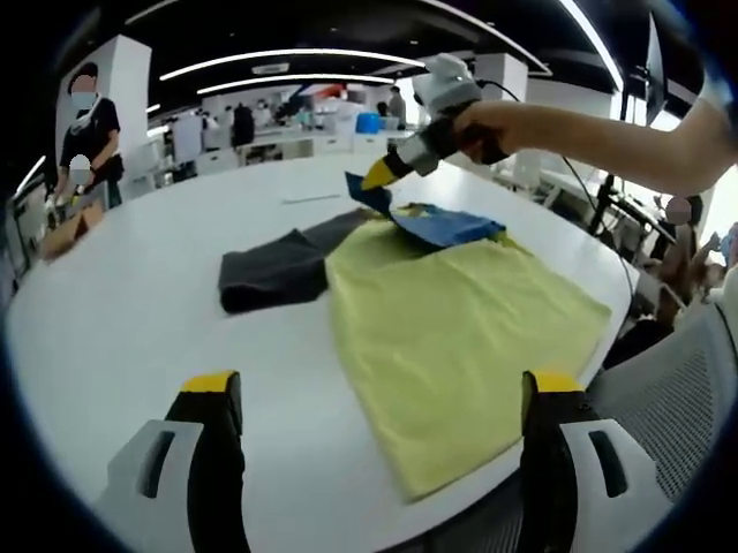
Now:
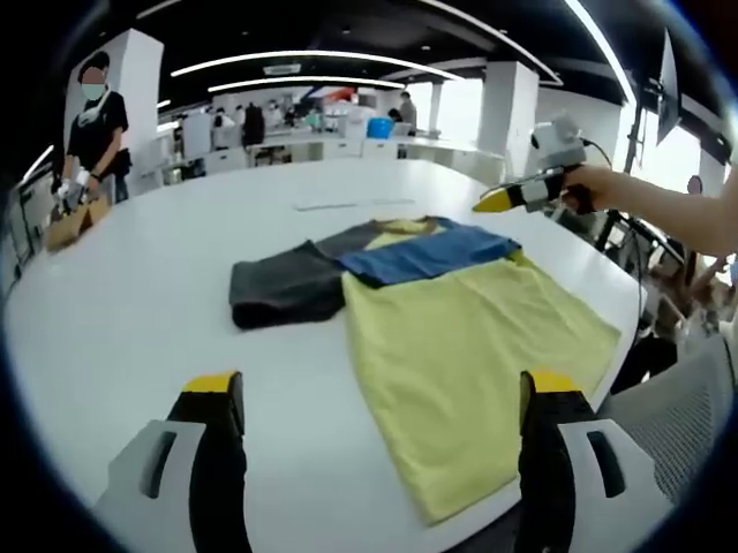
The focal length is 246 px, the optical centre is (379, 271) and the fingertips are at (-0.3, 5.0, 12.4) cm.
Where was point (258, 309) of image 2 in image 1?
[245, 293]
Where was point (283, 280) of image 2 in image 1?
[269, 267]
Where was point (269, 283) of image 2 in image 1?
[256, 270]
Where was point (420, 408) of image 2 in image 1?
[400, 382]
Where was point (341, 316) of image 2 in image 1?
[324, 297]
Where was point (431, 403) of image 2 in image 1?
[412, 378]
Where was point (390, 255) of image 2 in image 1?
[373, 239]
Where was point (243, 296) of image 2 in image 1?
[232, 283]
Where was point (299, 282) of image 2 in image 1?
[285, 268]
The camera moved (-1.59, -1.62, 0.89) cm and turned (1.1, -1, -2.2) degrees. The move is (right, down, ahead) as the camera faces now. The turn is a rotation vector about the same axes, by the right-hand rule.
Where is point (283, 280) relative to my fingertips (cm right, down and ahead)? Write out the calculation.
Same point in image 1: (269, 267)
Lens distortion: too large to triangulate
Estimated depth ≈ 28.9 cm
Right of the camera ≈ -12.0 cm
Down from the camera ≈ 1.1 cm
Offset = (right, down, depth) - fingertips = (-12.0, 1.1, 28.9) - (-0.3, 5.0, 12.4) = (-11.7, -3.9, 16.5) cm
Between the fingers? no
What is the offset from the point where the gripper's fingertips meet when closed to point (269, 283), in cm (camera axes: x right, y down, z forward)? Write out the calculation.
Same point in image 1: (256, 270)
Lens distortion: too large to triangulate
Estimated depth ≈ 27.9 cm
Right of the camera ≈ -13.5 cm
Down from the camera ≈ 1.5 cm
Offset = (right, down, depth) - fingertips = (-13.5, 1.5, 27.9) - (-0.3, 5.0, 12.4) = (-13.2, -3.5, 15.5) cm
Between the fingers? no
